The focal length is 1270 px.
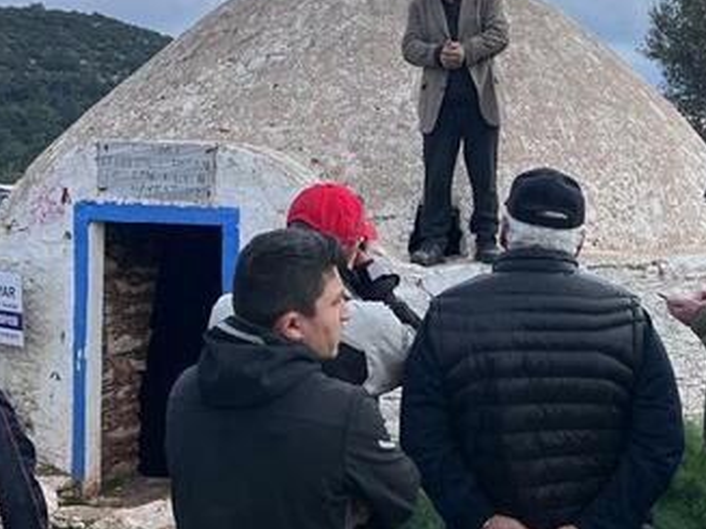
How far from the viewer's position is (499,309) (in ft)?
9.80

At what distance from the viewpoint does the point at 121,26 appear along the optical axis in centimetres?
6184

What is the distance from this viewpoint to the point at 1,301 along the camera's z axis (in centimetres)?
813

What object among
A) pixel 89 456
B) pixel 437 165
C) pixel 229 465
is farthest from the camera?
pixel 89 456

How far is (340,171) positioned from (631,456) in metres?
5.00

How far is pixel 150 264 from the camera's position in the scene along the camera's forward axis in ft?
28.3

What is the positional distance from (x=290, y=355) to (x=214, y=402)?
0.57 ft

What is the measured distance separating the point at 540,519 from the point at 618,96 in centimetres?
651

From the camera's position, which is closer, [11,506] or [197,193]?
[11,506]

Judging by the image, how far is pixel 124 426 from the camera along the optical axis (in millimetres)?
8471

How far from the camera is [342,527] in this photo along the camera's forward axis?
248cm

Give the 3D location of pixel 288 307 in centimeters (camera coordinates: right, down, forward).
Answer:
(-13, 9, 256)

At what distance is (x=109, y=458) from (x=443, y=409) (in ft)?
18.5

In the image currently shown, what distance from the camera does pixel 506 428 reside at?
2956mm

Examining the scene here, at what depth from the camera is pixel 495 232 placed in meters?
6.80

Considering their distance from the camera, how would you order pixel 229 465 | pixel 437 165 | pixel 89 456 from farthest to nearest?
pixel 89 456, pixel 437 165, pixel 229 465

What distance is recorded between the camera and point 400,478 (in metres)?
2.51

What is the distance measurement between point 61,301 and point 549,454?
5484mm

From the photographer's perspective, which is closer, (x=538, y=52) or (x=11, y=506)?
(x=11, y=506)

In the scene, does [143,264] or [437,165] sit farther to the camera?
[143,264]

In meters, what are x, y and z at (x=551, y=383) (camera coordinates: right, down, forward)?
(0.46, 0.28, 2.94)

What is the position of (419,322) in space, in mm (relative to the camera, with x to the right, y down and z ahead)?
(174, 151, 3282)

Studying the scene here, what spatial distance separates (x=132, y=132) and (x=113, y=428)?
1.92 meters
